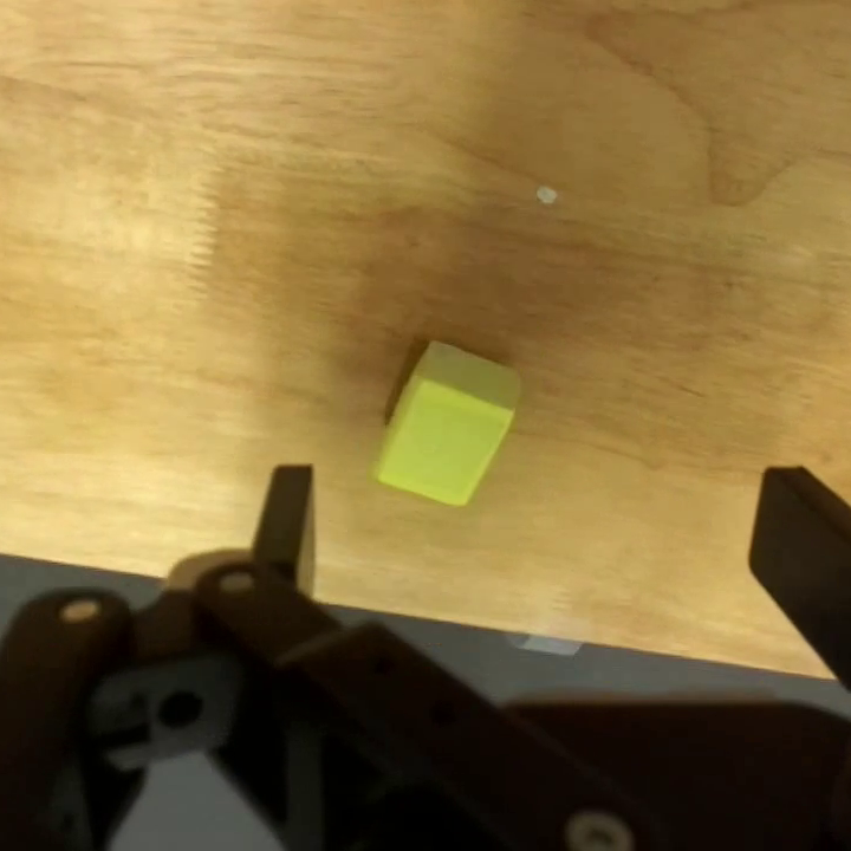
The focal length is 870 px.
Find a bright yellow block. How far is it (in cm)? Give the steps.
Location: (450, 417)
Opposite edges: (423, 494), (475, 356)
Size in pixels = sqrt((475 - 423)^2 + (494 - 356)^2) = 147 px
True size ≈ 4.2 cm
Depth = focal length * true size / size in pixels = 870 * 4.2 / 147 = 24.9 cm
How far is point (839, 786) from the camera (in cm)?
7.3
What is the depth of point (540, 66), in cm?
21.7
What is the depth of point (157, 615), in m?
0.116
